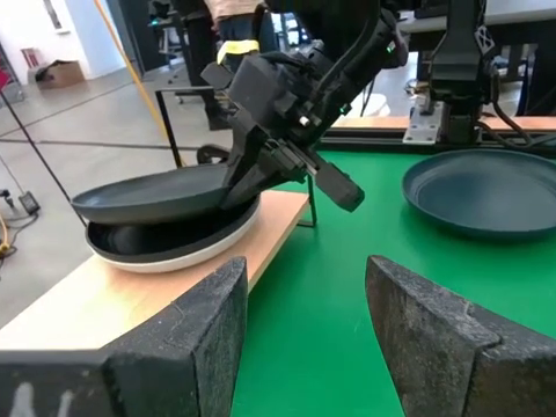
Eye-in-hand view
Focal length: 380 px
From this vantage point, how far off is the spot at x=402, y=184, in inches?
~19.2 in
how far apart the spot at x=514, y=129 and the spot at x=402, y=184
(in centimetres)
~24.4 cm
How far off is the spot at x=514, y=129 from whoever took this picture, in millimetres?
~582 mm
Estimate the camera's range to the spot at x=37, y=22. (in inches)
~218.7 in
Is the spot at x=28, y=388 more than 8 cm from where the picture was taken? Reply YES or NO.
NO
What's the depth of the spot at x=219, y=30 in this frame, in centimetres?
~242.4 cm
